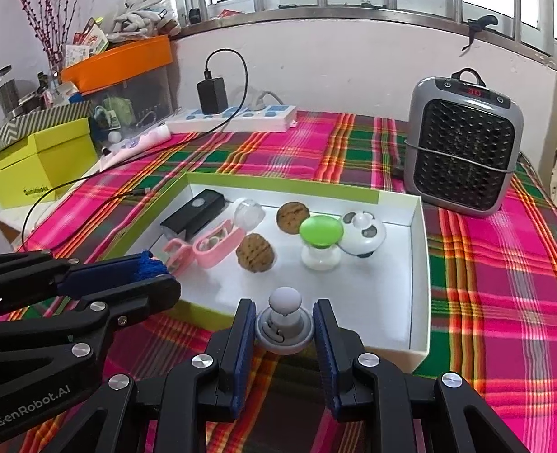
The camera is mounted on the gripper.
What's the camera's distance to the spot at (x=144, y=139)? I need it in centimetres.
44.3 centimetres

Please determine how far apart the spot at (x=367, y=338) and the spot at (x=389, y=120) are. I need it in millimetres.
434 millimetres

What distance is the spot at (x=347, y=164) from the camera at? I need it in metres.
0.343 metres

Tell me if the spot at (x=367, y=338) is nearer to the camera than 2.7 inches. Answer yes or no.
No

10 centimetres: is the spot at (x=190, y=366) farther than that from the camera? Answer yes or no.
No

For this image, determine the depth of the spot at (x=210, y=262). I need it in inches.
8.8 inches

